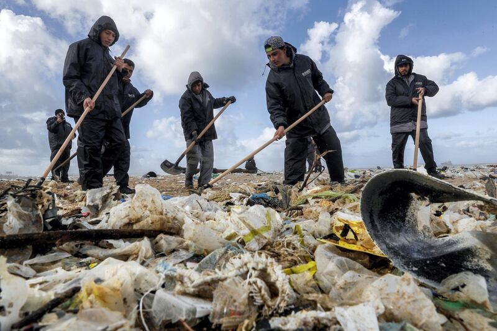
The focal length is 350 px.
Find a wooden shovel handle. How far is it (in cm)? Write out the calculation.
Location: (417, 133)
Edge pixels: (414, 170), (422, 97)
Span in the image = √((422 − 414)² + (170 − 97)²) = 73 px
True span ≈ 93.6 cm
Depth = focal length × true span ÷ span in the image = 350 × 93.6 ÷ 73 = 448.8 cm
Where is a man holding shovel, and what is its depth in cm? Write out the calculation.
Location: (105, 107)
Edge pixels: (95, 22), (95, 187)
Span in the image = 187 − 22 = 165 px
True span ≈ 170.4 cm
Depth = focal length × true span ÷ span in the image = 350 × 170.4 ÷ 165 = 361.5 cm
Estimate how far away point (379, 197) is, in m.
1.43
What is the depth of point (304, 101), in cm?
397.5
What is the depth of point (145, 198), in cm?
176.8
